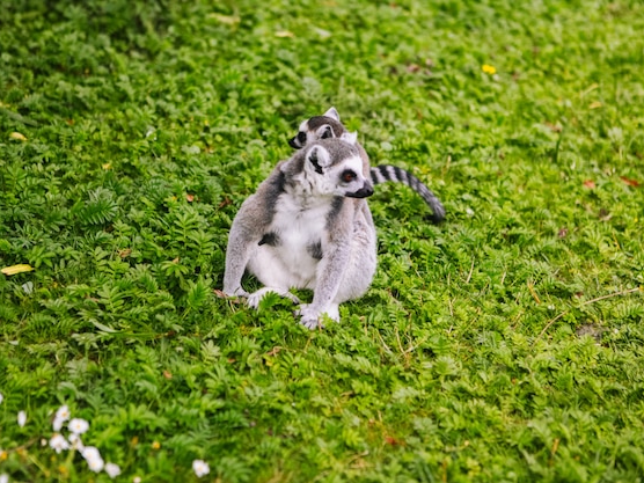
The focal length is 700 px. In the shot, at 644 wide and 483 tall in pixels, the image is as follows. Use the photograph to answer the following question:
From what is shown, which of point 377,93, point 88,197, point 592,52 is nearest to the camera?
point 88,197

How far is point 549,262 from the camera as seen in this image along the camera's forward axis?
5590mm

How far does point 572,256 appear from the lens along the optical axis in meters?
5.68

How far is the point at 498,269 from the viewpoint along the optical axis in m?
5.35

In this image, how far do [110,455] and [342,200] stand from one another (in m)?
2.11

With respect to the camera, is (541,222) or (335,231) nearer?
(335,231)

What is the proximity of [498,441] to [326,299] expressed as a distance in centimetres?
140

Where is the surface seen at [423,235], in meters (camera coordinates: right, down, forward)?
(0.82, -0.05, 5.65)

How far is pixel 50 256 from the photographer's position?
15.2ft

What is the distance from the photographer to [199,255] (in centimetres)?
487

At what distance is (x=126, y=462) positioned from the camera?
3.48m

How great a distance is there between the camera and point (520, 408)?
419cm

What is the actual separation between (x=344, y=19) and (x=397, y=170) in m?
3.78

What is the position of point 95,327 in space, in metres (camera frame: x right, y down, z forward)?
(-1.37, 0.52, 4.26)

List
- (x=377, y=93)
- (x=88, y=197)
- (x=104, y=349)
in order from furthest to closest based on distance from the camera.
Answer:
(x=377, y=93) > (x=88, y=197) > (x=104, y=349)

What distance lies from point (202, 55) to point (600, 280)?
448cm

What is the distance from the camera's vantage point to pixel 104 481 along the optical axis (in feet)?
11.1

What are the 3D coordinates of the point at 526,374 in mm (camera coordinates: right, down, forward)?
(1293, 842, 4421)

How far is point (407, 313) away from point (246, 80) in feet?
11.1

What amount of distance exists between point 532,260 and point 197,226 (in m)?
2.61

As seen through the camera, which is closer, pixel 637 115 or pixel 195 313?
pixel 195 313

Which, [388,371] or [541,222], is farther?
[541,222]

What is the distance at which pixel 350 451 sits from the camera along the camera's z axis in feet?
12.4
